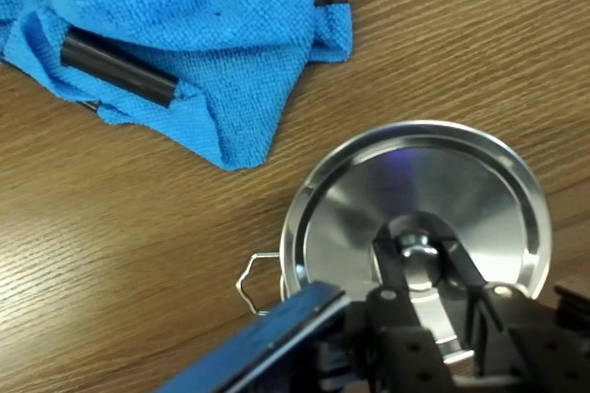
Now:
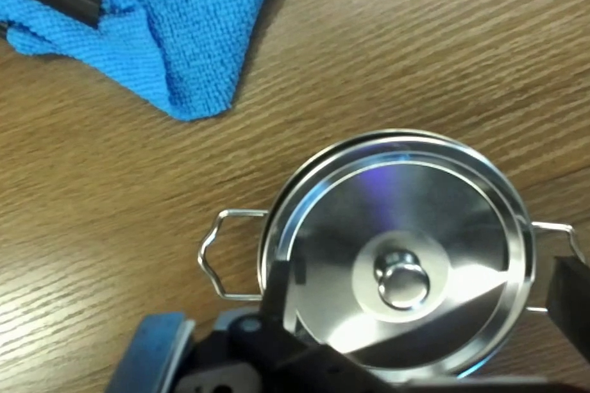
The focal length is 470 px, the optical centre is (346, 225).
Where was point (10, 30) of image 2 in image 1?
[101, 108]
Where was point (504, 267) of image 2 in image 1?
moved
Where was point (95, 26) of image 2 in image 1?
[166, 106]
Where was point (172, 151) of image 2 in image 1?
[220, 191]
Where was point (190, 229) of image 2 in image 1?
[233, 247]
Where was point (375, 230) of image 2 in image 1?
moved
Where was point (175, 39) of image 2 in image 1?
[226, 115]
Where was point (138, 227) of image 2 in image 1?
[194, 246]
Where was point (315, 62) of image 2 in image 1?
[328, 127]
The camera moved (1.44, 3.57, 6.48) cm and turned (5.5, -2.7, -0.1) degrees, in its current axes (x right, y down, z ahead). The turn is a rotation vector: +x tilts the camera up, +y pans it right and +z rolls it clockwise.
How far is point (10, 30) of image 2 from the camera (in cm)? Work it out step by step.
Match in image 1: (101, 108)
Lens distortion: small
Without the rotation = (101, 108) rotated by (-5.5, 2.7, 0.1) degrees = (133, 157)
Shift in y = 157 - 30 = 127 px
Pixels from centre = 157 - 225 = -68 px
Depth = (focal length × move down - pixels from centre × move ahead) / shift = (470 × 3.57 - (-68) × 6.48) / 127 = (1677.9 - (-440.64)) / 127 = 2118.54 / 127 = 16.7 cm
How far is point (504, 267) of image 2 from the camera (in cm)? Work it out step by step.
Match in image 1: it moved, so can't triangulate
Estimated depth ≈ 17.4 cm
